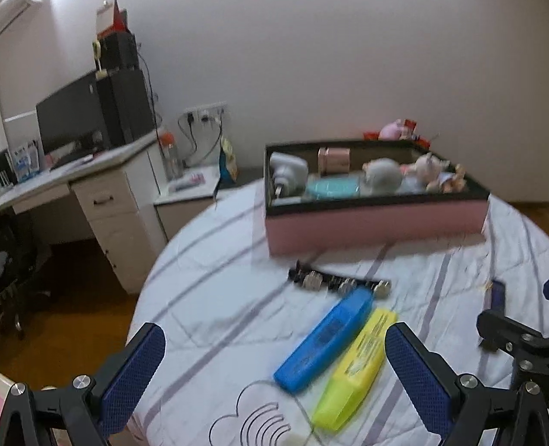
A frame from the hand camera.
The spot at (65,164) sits 44.8 in from the camera.
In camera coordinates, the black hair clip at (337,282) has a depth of 8.6 in.
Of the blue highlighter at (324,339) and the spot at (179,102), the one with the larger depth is the spot at (179,102).
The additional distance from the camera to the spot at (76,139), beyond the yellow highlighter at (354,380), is 40.0 in.
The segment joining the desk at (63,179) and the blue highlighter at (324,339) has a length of 48.3 in.
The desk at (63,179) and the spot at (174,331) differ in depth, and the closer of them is the spot at (174,331).
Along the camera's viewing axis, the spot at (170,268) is 10.7 in out.
